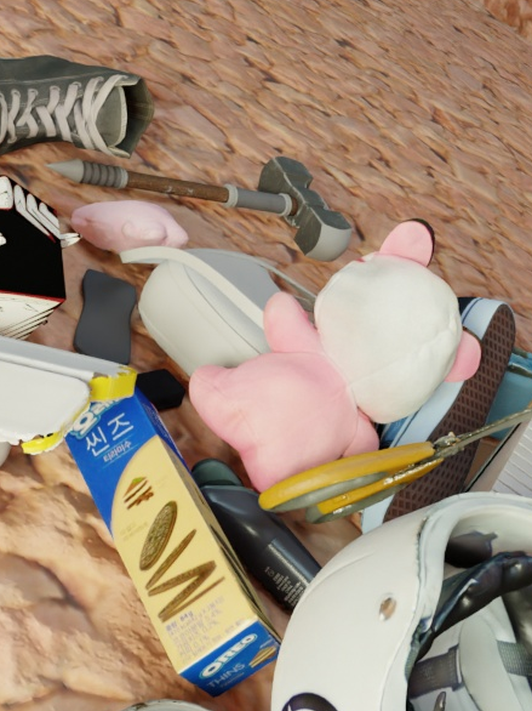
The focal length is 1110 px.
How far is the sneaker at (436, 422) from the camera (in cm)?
89.6
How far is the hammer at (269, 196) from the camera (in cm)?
112.1
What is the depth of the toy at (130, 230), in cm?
97.1
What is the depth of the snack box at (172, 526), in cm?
67.9
